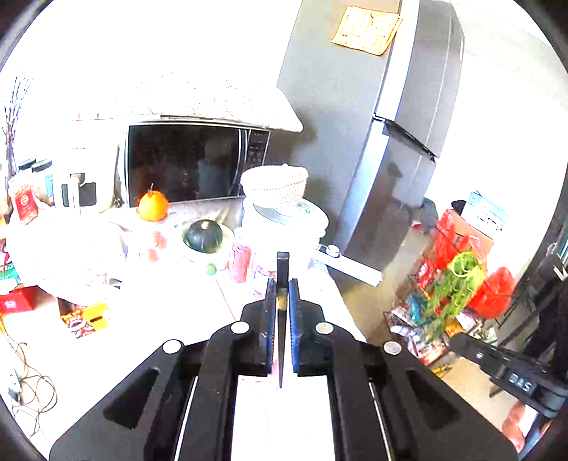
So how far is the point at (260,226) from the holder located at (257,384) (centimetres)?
35.3 cm

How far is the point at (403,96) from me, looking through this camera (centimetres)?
48.5 cm

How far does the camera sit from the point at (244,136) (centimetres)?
62.2 cm

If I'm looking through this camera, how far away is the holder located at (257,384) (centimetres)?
29.7 cm

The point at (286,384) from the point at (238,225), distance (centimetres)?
60.2 cm

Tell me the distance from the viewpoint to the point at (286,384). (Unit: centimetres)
35.4 cm

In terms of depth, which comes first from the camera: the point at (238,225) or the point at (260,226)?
the point at (260,226)

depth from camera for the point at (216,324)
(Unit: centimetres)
43.8 cm

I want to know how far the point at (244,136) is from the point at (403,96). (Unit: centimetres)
50.5 cm

